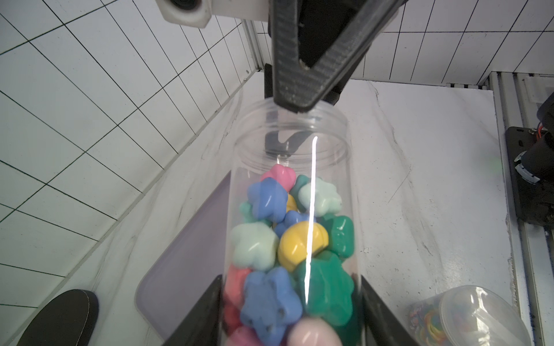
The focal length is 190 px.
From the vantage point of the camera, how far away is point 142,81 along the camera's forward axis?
444 mm

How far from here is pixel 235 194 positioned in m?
0.080

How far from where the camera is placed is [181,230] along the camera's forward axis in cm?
38.6

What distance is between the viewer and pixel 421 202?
341mm

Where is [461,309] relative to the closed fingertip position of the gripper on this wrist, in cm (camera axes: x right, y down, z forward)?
(14.8, 5.8, 7.1)

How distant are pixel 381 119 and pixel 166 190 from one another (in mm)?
536

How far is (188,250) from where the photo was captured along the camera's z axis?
359 mm

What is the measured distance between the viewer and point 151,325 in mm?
292

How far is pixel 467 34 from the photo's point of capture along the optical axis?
0.468 meters

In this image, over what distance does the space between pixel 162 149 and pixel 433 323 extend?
61.2 cm

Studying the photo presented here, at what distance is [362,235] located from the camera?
12.86 inches

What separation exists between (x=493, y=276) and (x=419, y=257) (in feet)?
0.291

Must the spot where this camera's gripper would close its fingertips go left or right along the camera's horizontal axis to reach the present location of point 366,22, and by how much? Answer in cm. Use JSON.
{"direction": "right", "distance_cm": 2.9}

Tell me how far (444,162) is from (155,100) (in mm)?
652

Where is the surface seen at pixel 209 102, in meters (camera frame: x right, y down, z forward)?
(-0.246, -0.211, 0.616)

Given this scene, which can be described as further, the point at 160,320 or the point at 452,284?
the point at 160,320

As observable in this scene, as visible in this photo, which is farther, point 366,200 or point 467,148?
point 467,148

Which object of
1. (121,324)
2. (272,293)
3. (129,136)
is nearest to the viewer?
(272,293)

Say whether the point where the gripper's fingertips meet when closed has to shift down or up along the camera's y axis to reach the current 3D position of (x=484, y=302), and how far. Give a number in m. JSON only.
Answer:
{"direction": "down", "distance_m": 0.051}

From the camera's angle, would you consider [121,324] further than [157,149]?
No

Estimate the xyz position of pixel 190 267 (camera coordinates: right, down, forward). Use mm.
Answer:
(-170, 154, 341)

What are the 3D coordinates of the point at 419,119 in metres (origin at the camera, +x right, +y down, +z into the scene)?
(0.306, -0.118, 0.448)

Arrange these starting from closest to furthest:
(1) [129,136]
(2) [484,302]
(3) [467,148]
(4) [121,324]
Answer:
(2) [484,302]
(4) [121,324]
(3) [467,148]
(1) [129,136]

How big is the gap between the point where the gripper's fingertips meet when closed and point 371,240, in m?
0.269

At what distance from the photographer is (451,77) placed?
54.7cm

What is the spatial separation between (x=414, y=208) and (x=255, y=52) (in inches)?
28.28

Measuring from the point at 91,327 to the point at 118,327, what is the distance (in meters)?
0.048
